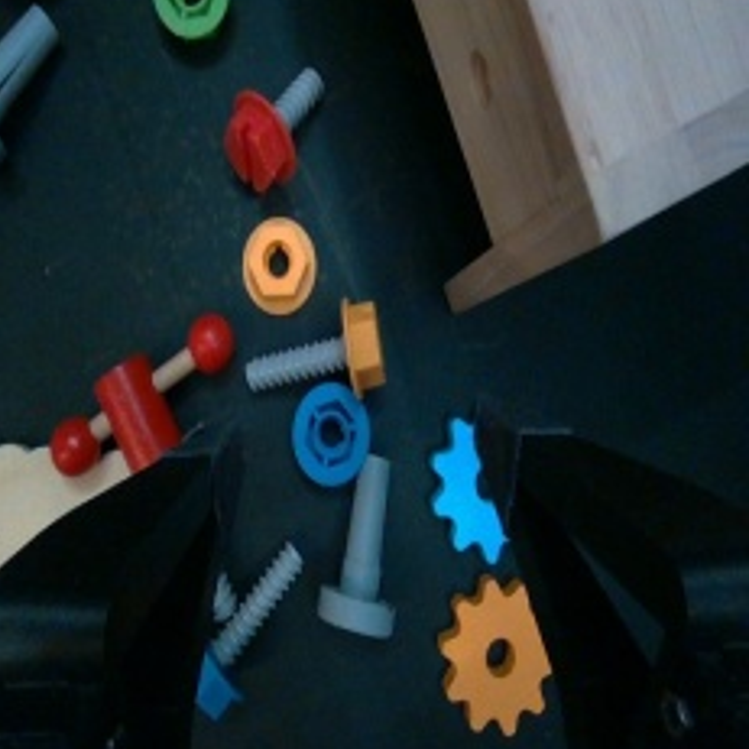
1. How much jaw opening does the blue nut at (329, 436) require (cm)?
Around 3.5 centimeters across.
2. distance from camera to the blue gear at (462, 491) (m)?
0.233 meters from the camera.
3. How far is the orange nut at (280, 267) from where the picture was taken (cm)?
I'd say 24.1 centimeters.
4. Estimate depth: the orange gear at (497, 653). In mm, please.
It's 240 millimeters away.
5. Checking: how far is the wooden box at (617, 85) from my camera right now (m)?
Looks like 0.116 meters.
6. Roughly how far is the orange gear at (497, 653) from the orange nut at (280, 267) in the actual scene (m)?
I get 0.171 meters.
